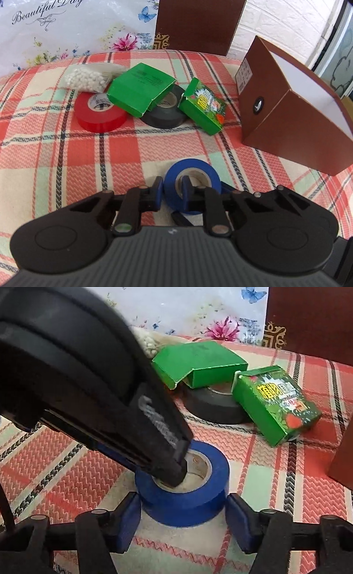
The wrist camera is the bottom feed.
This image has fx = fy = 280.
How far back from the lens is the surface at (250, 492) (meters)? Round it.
about 0.17 m
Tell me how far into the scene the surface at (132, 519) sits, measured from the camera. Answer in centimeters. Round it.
about 11 cm
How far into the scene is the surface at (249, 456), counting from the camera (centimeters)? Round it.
about 20 cm
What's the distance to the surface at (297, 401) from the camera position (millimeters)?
about 215 mm
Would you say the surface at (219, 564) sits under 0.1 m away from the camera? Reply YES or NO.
NO
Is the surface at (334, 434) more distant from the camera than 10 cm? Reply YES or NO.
YES
